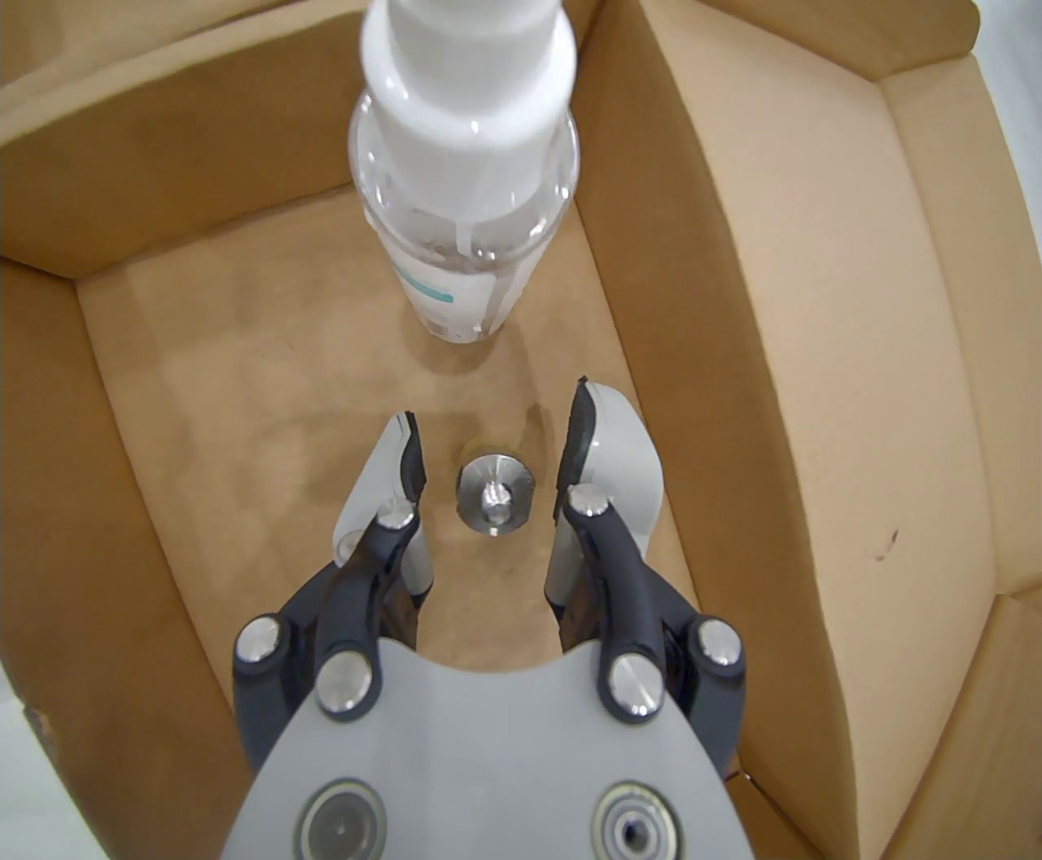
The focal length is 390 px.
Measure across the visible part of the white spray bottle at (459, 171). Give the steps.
Physical size ≈ 4.1 cm
Edges: (352, 171), (578, 171)
Size in the image = 578 − 352 = 226 px
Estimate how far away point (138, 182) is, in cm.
11.4
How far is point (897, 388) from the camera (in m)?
0.141
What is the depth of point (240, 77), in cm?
9.6
